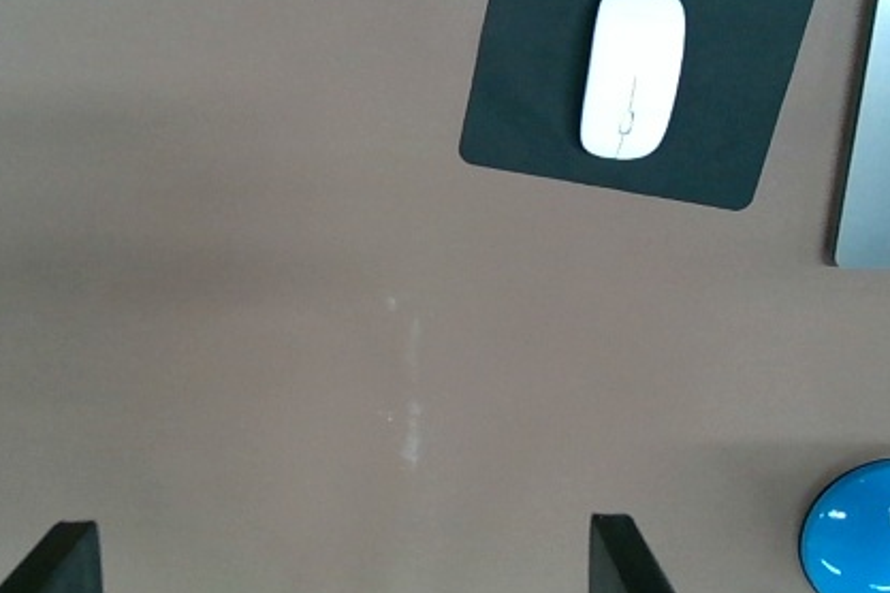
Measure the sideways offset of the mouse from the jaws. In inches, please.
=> About 6.1 inches right.
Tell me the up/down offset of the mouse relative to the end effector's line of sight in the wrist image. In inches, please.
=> Just 4.8 inches up.
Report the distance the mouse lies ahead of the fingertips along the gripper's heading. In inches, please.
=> 14.6 inches forward.
